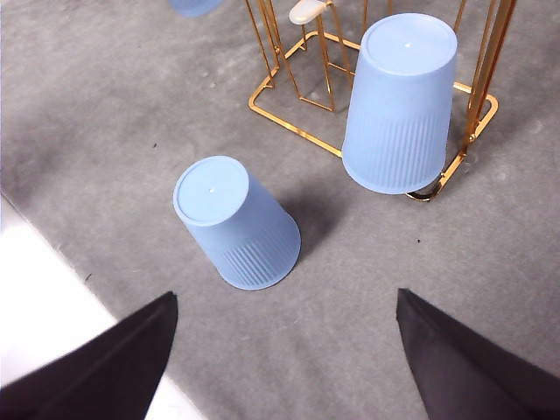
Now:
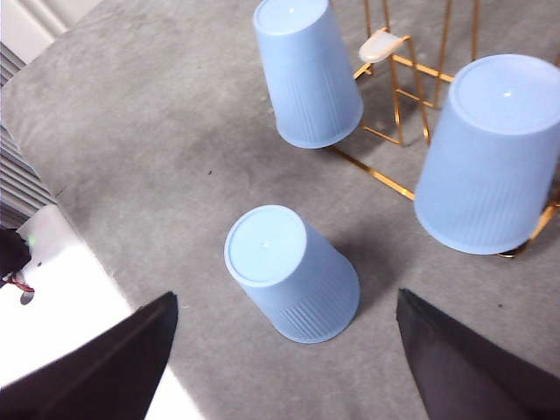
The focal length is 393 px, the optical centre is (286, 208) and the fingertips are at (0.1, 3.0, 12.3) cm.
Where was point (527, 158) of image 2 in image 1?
[427, 96]
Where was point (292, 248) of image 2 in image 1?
[236, 191]
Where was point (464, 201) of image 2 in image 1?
[380, 141]
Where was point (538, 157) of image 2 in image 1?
[436, 94]
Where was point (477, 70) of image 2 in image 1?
[383, 26]
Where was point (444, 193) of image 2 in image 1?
[364, 136]
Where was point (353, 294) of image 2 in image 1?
[295, 241]
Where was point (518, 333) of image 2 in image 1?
[433, 262]
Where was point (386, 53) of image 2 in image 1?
[313, 15]
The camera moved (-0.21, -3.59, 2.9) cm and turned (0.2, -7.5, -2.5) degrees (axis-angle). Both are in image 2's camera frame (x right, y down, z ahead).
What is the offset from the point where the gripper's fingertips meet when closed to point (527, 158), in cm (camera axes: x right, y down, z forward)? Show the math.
Match in image 1: (427, 96)
Lens distortion: small
Corrected for the turn = (427, 96) rotated by (-0.2, 7.5, 2.5) degrees = (493, 99)
Parallax in y = 99 - 158 = -59 px
Pixels from centre = 99 - 208 = -109 px
Depth = (focal length × move down - pixels from centre × move ahead) / parallax = (393 × (-3.59) - (-109) × 2.9) / (-59) = (-1410.87 - (-316.1)) / (-59) = -1094.77 / (-59) = 18.6 cm
Right of the camera ≈ 11.3 cm
Down from the camera ≈ -2.3 cm
Offset = (right, down, depth) - fingertips = (11.3, -2.3, 18.6) - (0.1, 3.0, 12.3) = (11.2, -5.3, 6.3) cm
Is that point where the fingertips would close? no
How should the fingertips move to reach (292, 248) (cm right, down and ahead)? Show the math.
Match in image 1: (236, 191)
Lens distortion: small
Corrected for the turn = (236, 191) rotated by (-0.2, 7.5, 2.5) degrees = (288, 191)
Parallax in y = 191 - 248 = -57 px
Pixels from centre = 191 - 208 = -17 px
Depth = (focal length × move down - pixels from centre × move ahead) / parallax = (393 × (-3.59) - (-17) × 2.9) / (-57) = (-1410.87 - (-49.3)) / (-57) = -1361.57 / (-57) = 23.9 cm
Right of the camera = (x - centre x) × depth / focal length = (292 - 286) × 23.9 / 393 = 0.4 cm
Down from the camera = (y - centre y) × depth / focal length = (248 - 208) × 23.9 / 393 = 2.4 cm
Offset = (right, down, depth) - fingertips = (0.4, 2.4, 23.9) - (0.1, 3.0, 12.3) = (0.3, -0.6, 11.6) cm
Is that point where the fingertips would close? no
